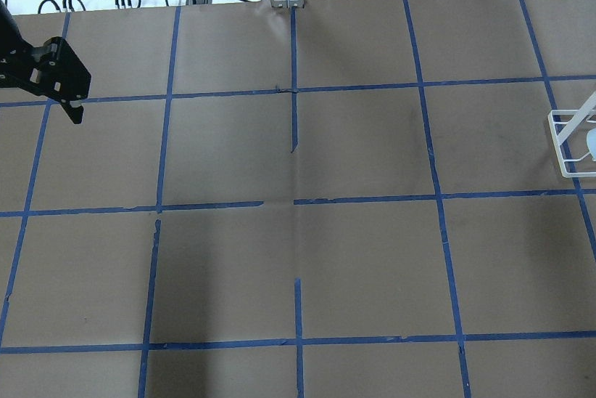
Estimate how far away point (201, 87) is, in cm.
99.3
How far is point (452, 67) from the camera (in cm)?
98.5
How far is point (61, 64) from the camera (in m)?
0.457
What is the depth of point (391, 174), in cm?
89.7
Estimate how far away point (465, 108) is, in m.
0.945
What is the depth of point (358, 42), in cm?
102.4
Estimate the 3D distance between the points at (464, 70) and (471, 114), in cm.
10.2
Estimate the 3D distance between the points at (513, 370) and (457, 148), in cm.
38.3
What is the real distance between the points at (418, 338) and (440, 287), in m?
0.089
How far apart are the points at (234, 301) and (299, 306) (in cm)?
10.5
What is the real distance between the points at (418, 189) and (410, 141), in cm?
9.8
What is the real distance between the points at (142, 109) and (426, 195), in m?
0.560
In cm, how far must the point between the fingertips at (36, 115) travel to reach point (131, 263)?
36.4
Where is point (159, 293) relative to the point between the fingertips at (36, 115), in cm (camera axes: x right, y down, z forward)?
6.3, 23.8, 28.2
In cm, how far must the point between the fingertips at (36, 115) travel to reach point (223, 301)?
40.4
